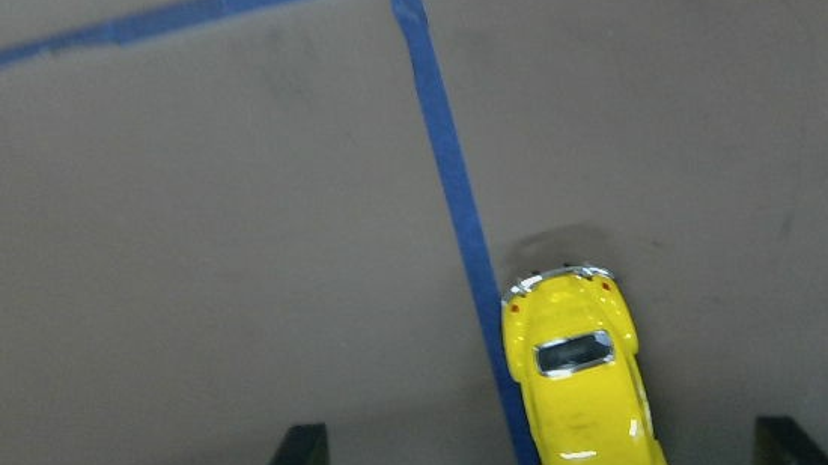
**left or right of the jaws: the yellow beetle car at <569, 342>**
right

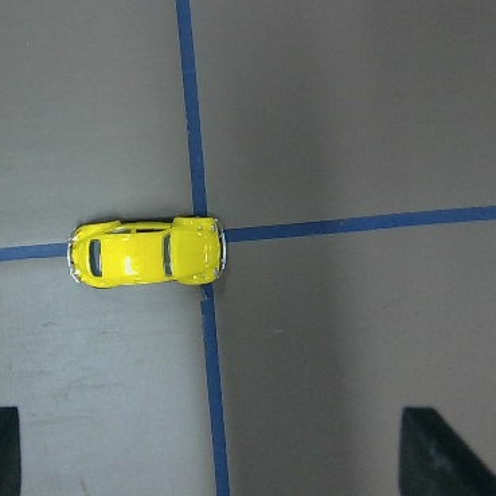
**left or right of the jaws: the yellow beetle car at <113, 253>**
left

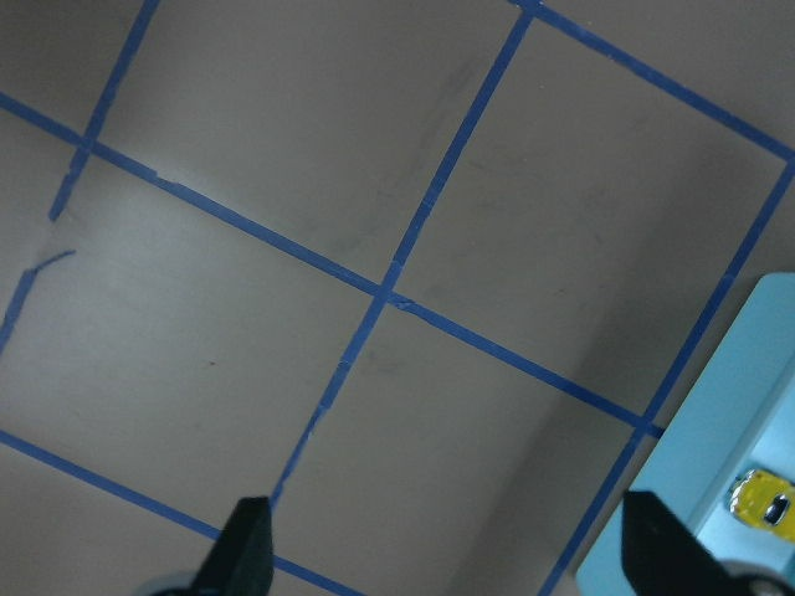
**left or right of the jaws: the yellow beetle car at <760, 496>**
right

